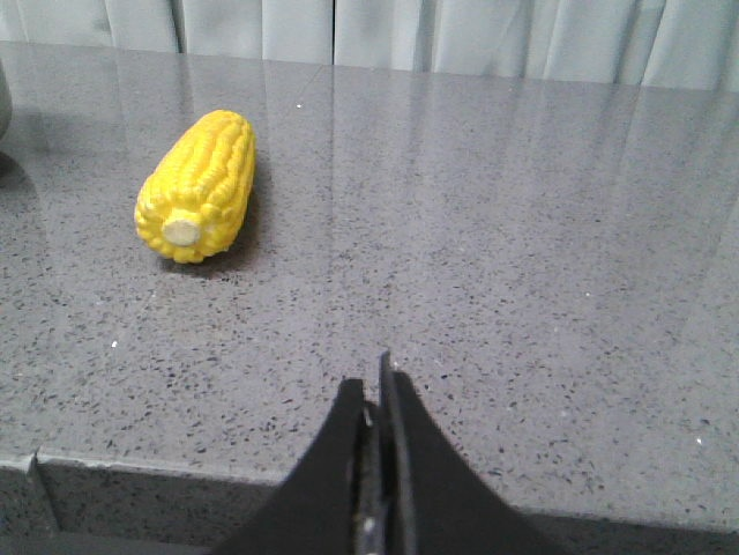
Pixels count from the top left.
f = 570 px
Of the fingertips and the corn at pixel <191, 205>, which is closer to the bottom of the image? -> the fingertips
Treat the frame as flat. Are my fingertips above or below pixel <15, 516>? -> above
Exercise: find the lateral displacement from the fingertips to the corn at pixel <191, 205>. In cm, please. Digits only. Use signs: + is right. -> -8.6
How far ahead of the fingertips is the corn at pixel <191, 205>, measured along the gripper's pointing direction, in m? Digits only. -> 0.160
